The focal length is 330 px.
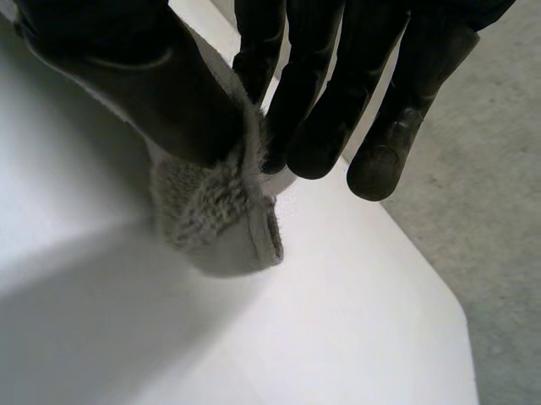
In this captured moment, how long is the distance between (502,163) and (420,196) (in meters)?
0.14

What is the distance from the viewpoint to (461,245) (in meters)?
0.64

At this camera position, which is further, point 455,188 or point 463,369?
point 455,188

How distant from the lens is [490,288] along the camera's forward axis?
24.90 inches

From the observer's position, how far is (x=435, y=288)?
60.9 cm

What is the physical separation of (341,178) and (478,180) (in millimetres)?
244

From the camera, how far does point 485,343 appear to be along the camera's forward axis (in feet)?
2.17

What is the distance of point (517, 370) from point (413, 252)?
1.017 ft

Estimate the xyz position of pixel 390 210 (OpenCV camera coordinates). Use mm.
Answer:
(251, 22, 681)

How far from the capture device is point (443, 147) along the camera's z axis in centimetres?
61.2

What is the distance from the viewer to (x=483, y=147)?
1.916ft

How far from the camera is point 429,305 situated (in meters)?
0.54

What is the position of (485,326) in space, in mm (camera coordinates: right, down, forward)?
(431, 251, 652)

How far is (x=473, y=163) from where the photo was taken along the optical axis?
1.955 ft

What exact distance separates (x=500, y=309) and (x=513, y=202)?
21.3 cm

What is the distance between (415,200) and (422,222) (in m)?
0.05

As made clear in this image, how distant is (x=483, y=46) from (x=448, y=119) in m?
0.12

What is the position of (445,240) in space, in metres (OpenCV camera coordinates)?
(0.349, 0.079, 0.647)

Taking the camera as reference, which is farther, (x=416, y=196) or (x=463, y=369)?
(x=416, y=196)

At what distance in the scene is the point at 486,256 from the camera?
2.042 feet
